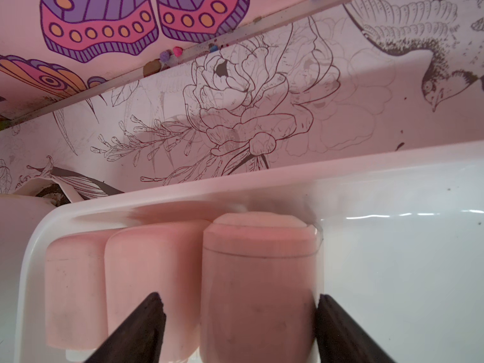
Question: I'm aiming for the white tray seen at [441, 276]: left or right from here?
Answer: right

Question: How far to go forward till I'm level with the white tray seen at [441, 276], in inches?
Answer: 1.1 in

